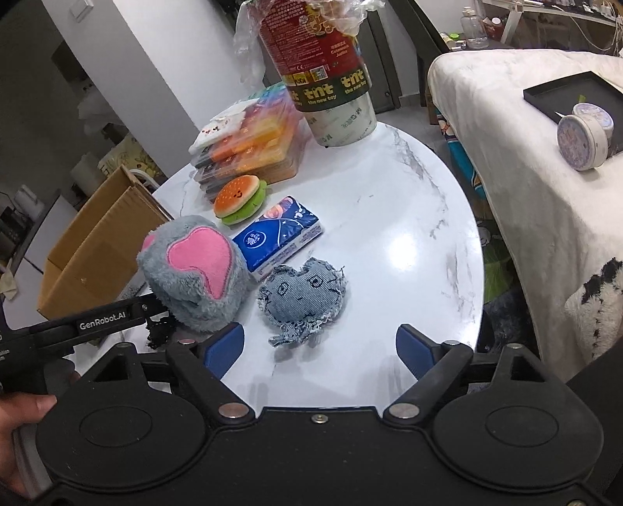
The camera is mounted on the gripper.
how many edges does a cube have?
A cube has 12 edges.

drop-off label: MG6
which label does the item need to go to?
It needs to go to MG6.

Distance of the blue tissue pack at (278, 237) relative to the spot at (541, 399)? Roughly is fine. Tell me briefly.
That's roughly 22 centimetres.

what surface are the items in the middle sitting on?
a round white marble-look table

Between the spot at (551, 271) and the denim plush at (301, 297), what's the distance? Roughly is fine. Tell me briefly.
Around 61 centimetres.

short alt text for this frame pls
Gripper view of a cluttered tabletop

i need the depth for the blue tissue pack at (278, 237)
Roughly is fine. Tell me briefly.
It's about 24 centimetres away.

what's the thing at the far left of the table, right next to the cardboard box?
It's a fluffy grey plush with a pink heart-shaped patch on it.

